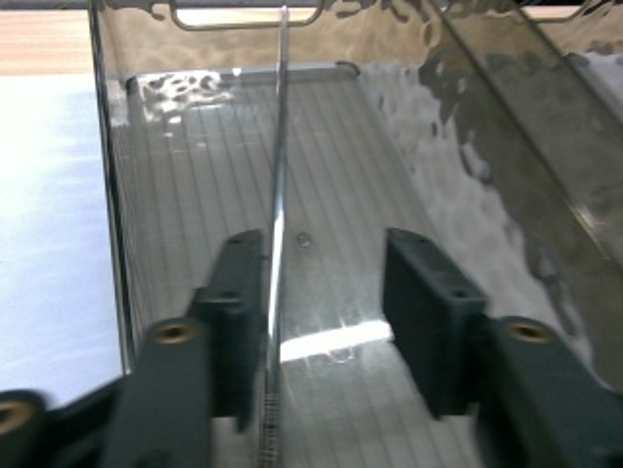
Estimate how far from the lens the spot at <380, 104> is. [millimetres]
Somewhere near 263 millimetres.
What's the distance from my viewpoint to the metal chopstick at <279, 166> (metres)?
About 0.229 metres.
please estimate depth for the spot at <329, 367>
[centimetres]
About 17.9 centimetres from the camera.
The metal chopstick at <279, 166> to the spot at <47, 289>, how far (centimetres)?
Around 12.5 centimetres, point to point.
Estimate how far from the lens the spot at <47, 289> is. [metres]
Roughly 0.171 metres from the viewpoint.
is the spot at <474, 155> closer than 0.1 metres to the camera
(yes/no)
no
